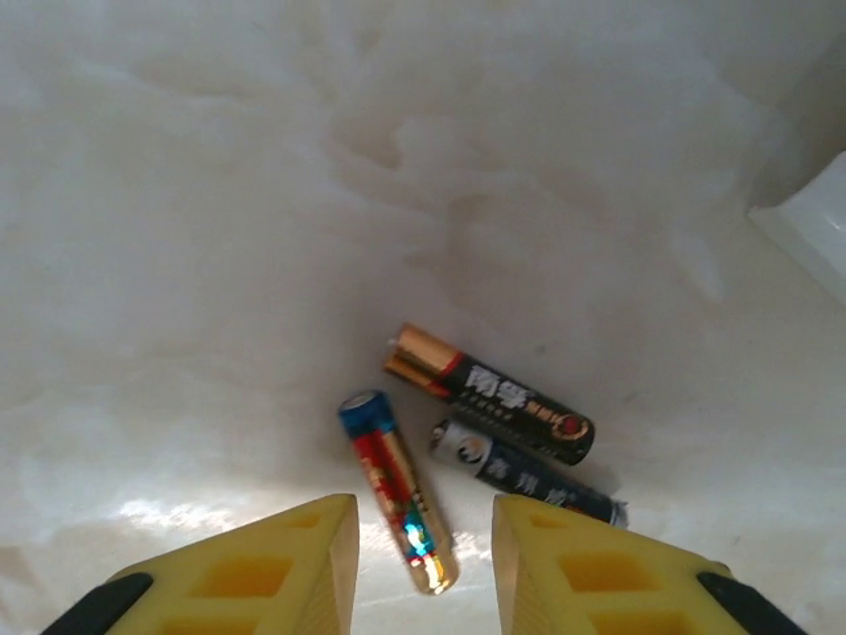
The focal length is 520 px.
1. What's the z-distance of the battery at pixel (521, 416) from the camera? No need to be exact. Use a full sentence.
Looking through the camera, the battery at pixel (521, 416) is about 10 cm away.
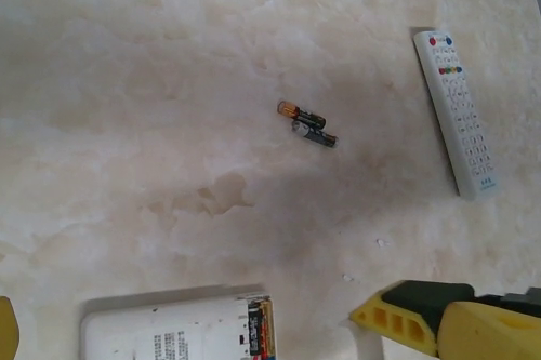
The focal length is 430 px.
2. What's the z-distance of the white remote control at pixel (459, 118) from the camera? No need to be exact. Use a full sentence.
Looking through the camera, the white remote control at pixel (459, 118) is about 43 cm away.
